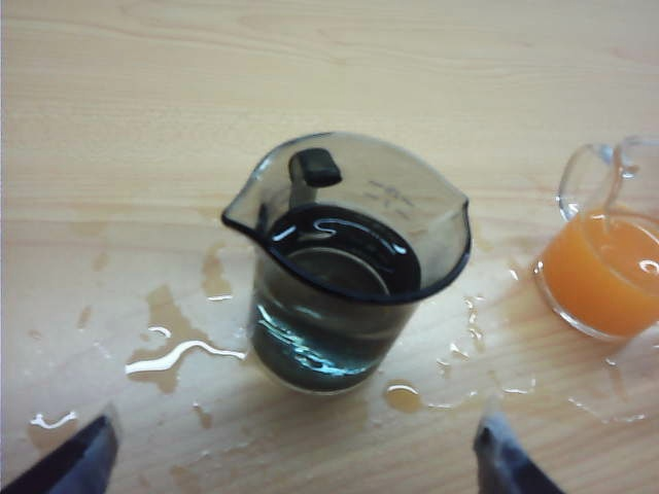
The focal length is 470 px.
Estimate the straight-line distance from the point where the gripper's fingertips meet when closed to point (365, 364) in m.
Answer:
0.051

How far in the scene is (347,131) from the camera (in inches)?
9.49

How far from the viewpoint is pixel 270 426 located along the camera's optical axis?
14.1 cm

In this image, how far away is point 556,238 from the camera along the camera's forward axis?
7.80 inches

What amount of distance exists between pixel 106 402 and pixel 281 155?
3.48 inches

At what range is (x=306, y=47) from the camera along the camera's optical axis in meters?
0.284

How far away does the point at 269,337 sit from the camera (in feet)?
0.455

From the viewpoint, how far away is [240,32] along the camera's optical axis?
0.912 feet

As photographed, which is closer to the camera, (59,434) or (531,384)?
(59,434)

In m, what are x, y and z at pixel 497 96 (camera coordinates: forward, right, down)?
(0.299, 0.102, -0.097)

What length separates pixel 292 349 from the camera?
13.3 cm

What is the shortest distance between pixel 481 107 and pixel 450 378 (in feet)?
0.605

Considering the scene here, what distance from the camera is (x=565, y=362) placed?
18.0 cm

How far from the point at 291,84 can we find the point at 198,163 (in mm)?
82

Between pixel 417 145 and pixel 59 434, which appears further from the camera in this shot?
pixel 417 145

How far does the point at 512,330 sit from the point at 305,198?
99mm

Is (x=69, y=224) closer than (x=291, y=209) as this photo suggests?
No

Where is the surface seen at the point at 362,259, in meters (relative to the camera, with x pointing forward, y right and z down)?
(0.154, 0.008, 0.004)

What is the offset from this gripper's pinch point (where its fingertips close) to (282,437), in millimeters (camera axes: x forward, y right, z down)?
(45, -7, 19)

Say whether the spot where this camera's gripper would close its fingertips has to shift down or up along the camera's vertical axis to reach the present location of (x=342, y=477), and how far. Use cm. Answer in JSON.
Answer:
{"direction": "down", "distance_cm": 2.9}

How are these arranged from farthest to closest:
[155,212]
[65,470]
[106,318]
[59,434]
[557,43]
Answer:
[557,43] > [155,212] > [106,318] > [59,434] > [65,470]

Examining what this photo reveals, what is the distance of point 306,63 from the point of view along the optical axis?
0.896ft

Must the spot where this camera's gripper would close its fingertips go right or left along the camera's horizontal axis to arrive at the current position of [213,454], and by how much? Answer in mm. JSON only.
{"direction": "left", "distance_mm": 26}

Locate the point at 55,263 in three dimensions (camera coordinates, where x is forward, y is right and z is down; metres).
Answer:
(0.159, -0.096, 0.005)

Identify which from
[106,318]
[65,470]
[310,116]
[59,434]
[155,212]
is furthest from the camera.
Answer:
[310,116]

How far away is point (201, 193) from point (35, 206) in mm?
58

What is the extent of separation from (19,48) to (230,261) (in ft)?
0.525
